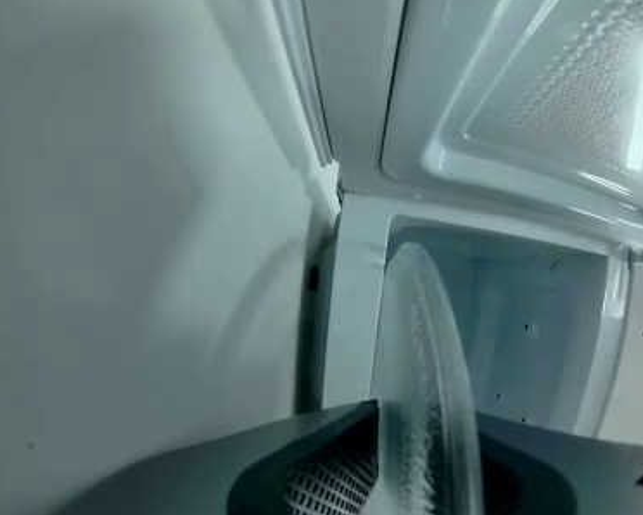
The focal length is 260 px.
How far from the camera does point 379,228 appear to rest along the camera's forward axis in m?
0.145

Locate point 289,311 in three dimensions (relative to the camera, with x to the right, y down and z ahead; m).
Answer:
(-0.018, 0.029, 0.143)

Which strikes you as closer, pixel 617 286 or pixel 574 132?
pixel 574 132

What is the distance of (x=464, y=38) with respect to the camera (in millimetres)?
40

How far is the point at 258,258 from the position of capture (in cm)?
10.0

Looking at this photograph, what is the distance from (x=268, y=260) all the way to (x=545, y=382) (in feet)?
0.927

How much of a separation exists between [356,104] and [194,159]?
45 mm

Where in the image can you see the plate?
(426, 413)

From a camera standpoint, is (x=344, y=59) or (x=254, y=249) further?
(x=254, y=249)

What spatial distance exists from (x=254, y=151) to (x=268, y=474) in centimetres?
9.2

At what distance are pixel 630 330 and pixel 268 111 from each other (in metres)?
0.279

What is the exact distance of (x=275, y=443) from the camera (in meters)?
0.071

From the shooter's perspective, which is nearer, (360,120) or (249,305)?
(360,120)

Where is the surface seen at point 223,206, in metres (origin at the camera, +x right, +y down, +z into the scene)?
(-0.027, -0.014, 0.073)

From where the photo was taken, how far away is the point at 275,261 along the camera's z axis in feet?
0.386

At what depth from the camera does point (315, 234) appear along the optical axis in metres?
0.177

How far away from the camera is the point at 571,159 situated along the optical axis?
70mm

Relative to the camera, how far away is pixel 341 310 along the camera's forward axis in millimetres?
146
